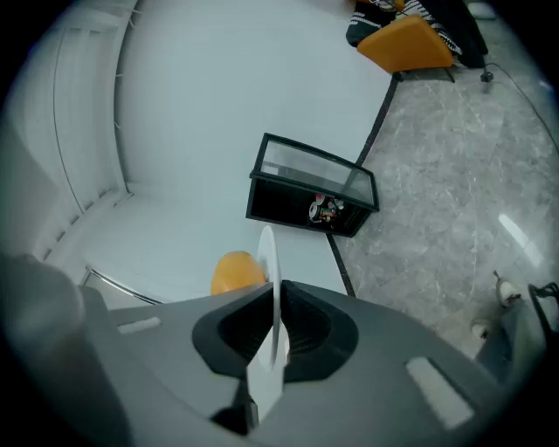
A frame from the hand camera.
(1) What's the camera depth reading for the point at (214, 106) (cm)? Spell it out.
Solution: Eighty-one centimetres
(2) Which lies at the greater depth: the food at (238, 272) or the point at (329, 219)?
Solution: The point at (329, 219)
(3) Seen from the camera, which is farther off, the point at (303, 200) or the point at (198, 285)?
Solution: The point at (303, 200)
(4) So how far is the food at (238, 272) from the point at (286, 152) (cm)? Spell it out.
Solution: Ninety-six centimetres
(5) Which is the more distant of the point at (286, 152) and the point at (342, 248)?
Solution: The point at (342, 248)
